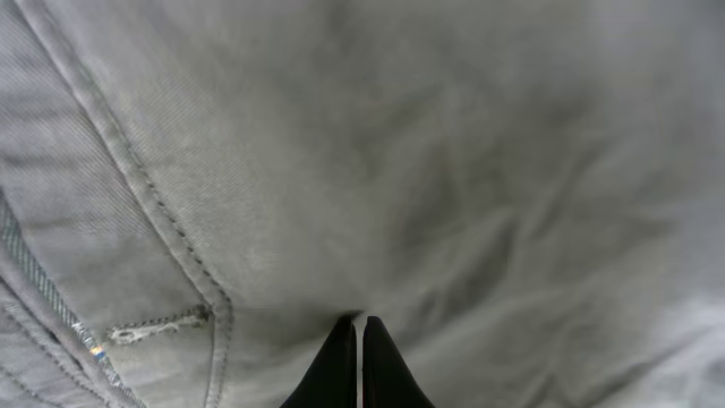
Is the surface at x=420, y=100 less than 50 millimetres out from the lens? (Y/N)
N
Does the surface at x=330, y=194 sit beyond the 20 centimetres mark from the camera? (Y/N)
N
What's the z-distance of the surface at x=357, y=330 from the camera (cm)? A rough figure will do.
About 11 centimetres
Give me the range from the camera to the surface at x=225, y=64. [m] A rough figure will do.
About 0.08 metres
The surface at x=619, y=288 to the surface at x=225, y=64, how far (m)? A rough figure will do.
About 0.17 metres
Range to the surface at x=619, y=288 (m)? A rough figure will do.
About 0.15 metres
